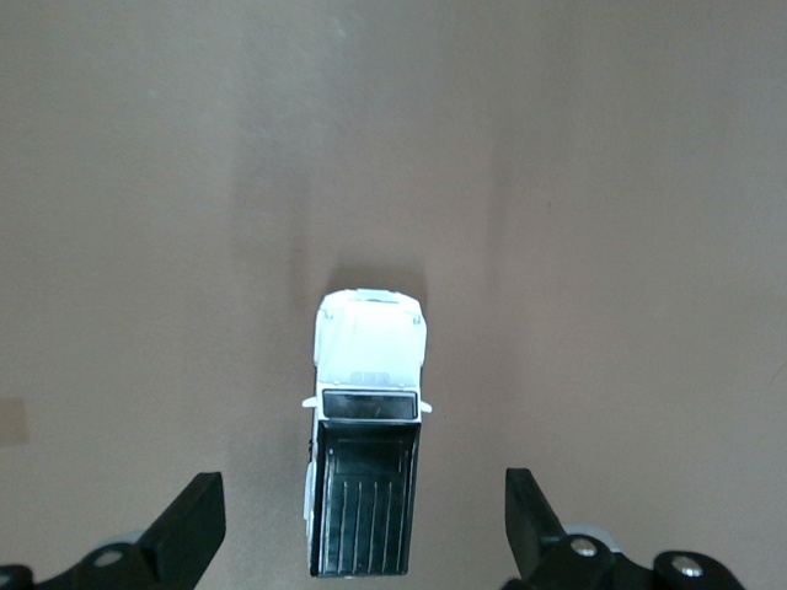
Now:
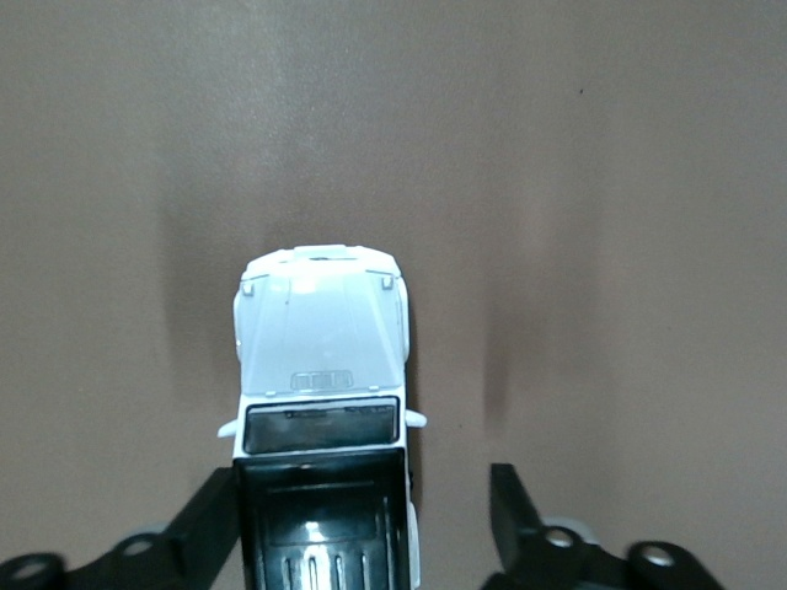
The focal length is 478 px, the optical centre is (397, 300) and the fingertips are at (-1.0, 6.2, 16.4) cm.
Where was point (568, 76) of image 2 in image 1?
[541, 195]
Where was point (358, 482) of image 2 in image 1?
[391, 440]
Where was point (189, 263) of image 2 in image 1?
[268, 293]
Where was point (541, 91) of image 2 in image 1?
[523, 202]
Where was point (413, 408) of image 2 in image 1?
[423, 400]
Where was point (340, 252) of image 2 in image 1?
[386, 296]
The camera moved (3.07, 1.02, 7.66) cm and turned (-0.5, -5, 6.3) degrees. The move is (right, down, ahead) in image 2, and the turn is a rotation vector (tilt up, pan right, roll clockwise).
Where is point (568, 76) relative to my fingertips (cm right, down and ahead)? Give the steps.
Same point in image 1: (541, 195)
Lens distortion: small
With the camera's turn undone = (541, 195) rotated by (0.5, 5, -6.3) degrees = (575, 169)
Disparity in y = 169 - 76 = 93 px
Pixels from centre = 169 - 300 = -131 px
Depth = (focal length * move down - pixels from centre * move ahead) / disparity = (478 * 1.02 - (-131) * 7.66) / 93 = (487.56 - (-1003.46)) / 93 = 1491.02 / 93 = 16.0 cm
Right of the camera = (x - centre x) * depth / focal length = (568 - 397) * 16.0 / 478 = 5.7 cm
Down from the camera = (y - centre y) * depth / focal length = (76 - 300) * 16.0 / 478 = -7.5 cm
From the fingertips = (right, down, depth) - fingertips = (5.7, -7.5, 16.0) - (-1.0, 6.2, 16.4) = (6.7, -13.7, -0.4) cm
Between the fingers? no
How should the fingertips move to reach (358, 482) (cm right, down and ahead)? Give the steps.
Same point in image 1: (391, 440)
Lens distortion: small
With the camera's turn undone = (391, 440) rotated by (0.5, 5, -6.3) degrees = (448, 434)
Disparity in x = 448 - 358 = 90 px
Pixels from centre = 448 - 397 = 51 px
Depth = (focal length * move right - pixels from centre * move ahead) / disparity = (478 * 3.07 - 51 * 7.66) / 90 = (1467.46 - 390.66) / 90 = 1076.8 / 90 = 12.0 cm
Right of the camera = (x - centre x) * depth / focal length = (358 - 397) * 12.0 / 478 = -1.0 cm
Down from the camera = (y - centre y) * depth / focal length = (482 - 300) * 12.0 / 478 = 4.6 cm
From the fingertips = (right, down, depth) - fingertips = (-1.0, 4.6, 12.0) - (-1.0, 6.2, 16.4) = (0.0, -1.6, -4.4) cm
Between the fingers? no
